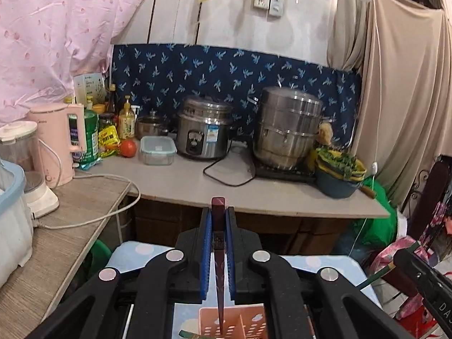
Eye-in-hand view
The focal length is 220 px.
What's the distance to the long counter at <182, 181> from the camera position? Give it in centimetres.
78 centimetres
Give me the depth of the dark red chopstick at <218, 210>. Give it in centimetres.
12 centimetres
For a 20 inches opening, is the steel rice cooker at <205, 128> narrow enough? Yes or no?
Yes
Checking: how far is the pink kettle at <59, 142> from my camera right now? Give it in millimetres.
528 millimetres
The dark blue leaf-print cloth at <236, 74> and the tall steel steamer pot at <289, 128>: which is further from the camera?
The dark blue leaf-print cloth
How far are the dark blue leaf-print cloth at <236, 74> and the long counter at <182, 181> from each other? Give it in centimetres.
64 centimetres
